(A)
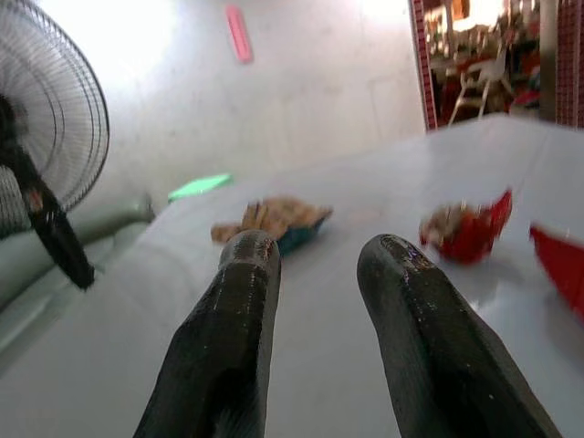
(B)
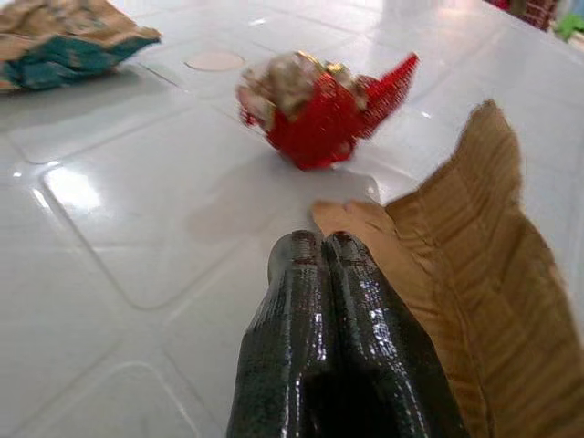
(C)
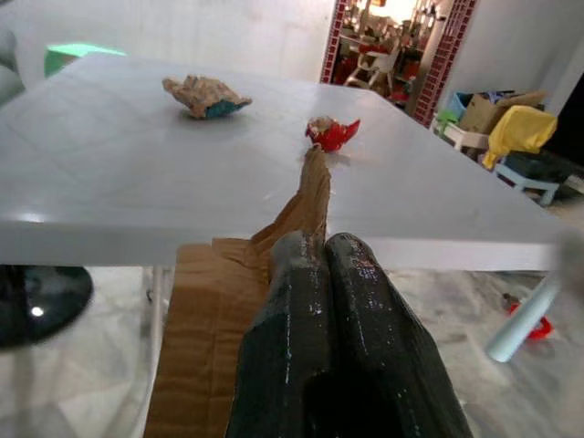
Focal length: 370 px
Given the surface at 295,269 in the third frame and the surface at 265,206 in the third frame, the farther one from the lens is the surface at 265,206 in the third frame.
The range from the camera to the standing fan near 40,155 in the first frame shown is 74.0 cm.
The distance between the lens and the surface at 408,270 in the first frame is 7.8 cm.
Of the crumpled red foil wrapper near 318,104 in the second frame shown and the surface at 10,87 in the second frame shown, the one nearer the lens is the crumpled red foil wrapper near 318,104 in the second frame shown.
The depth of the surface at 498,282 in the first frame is 29.4 cm.
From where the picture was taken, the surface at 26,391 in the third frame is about 88.2 cm away.
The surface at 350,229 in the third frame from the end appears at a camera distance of 46.7 cm.
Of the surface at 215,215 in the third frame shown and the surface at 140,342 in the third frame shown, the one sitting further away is the surface at 140,342 in the third frame shown.
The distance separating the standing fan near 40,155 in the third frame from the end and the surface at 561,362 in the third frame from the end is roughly 87.6 cm.
